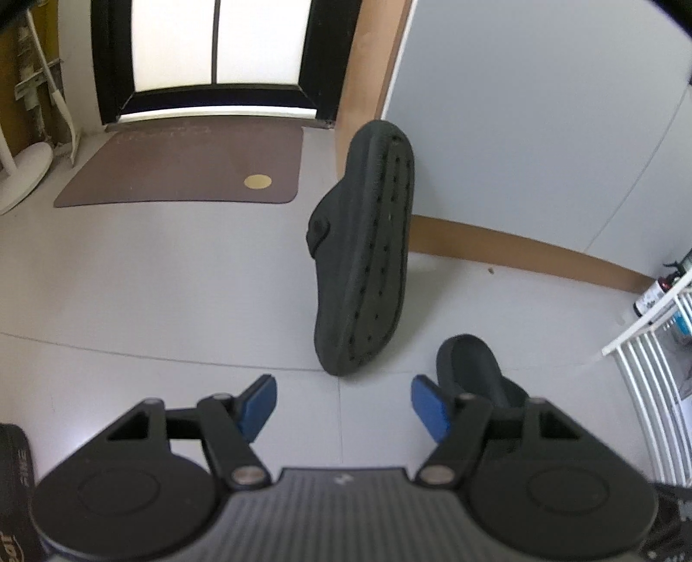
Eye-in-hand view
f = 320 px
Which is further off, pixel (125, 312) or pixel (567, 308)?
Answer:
pixel (567, 308)
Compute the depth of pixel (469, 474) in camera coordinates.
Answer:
0.062 metres
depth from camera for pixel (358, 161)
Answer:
0.290 metres
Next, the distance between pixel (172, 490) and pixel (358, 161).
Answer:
0.303 metres
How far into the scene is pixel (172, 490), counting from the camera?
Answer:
0.050 metres
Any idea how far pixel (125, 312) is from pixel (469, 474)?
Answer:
0.473 metres
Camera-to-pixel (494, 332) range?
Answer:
0.475 metres
